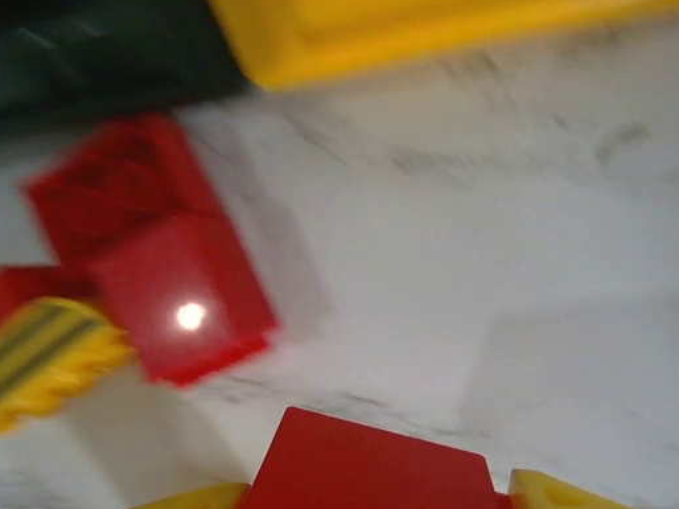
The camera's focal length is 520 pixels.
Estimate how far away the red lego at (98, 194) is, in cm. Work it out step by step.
Physical size ≈ 4.9 cm
Opposite edges: (39, 216), (195, 159)
Apparent size = √((195 − 39)² + (216 − 159)²) = 166 px
Distance from the camera = focal length × physical size / apparent size = 520 × 4.9 / 166 = 15.3 cm
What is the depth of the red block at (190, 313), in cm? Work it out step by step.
Physical size ≈ 4.2 cm
Opposite edges: (150, 226), (216, 369)
Apparent size = √((216 − 150)² + (369 − 226)²) = 157 px
Distance from the camera = focal length × physical size / apparent size = 520 × 4.2 / 157 = 13.9 cm
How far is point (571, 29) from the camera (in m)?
0.142
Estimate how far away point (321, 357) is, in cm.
16.5
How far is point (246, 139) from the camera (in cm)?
16.2
